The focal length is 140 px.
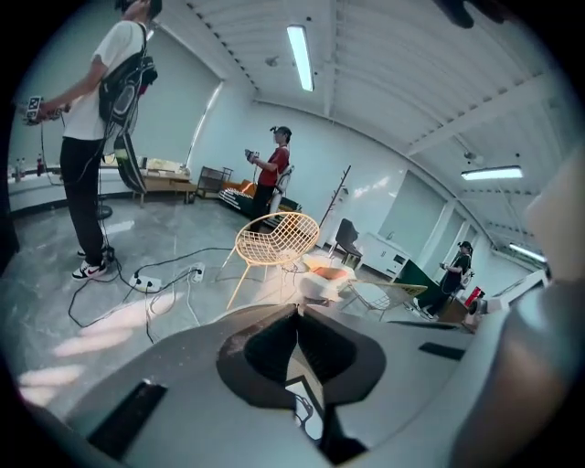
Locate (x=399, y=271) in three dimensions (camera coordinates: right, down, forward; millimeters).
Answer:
(2298, 807, 2563)

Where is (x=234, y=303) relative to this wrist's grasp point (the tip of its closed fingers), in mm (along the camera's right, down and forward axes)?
(-460, 465, 806)

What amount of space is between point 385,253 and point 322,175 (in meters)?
2.186

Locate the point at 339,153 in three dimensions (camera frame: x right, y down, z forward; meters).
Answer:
(0.987, -1.816, 2.745)

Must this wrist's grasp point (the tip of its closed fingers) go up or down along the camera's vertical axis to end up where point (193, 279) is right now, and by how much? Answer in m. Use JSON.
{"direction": "down", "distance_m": 0.304}

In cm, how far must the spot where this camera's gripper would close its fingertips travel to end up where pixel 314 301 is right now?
133.2

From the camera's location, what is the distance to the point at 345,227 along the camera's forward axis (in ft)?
6.859

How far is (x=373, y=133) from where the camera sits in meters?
2.354

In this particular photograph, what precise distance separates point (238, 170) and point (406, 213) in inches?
168.79

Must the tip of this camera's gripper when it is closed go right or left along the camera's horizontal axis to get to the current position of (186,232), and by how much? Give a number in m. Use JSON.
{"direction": "left", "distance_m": 1.340}

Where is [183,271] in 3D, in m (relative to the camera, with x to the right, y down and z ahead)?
(-0.923, 0.311, 0.937)

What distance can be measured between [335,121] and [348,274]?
10.327 feet

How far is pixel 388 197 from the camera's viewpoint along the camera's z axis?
8.931 feet

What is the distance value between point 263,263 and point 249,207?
2234mm

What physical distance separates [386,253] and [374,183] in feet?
5.102

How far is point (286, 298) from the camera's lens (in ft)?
3.919

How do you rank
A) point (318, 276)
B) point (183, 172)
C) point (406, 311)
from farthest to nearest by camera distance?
point (183, 172) > point (406, 311) > point (318, 276)

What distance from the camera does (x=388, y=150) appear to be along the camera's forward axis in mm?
2496

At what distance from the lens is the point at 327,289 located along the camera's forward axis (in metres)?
1.051

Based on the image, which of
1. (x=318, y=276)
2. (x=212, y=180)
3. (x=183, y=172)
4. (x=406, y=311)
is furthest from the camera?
(x=212, y=180)

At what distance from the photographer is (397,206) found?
2.756 m

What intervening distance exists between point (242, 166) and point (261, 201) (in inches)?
79.78

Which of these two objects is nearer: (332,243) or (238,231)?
(238,231)

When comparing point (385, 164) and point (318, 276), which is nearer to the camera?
point (318, 276)

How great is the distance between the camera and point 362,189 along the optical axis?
9.202 ft

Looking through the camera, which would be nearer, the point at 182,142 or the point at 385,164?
the point at 182,142

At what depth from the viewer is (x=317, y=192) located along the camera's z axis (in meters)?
3.036
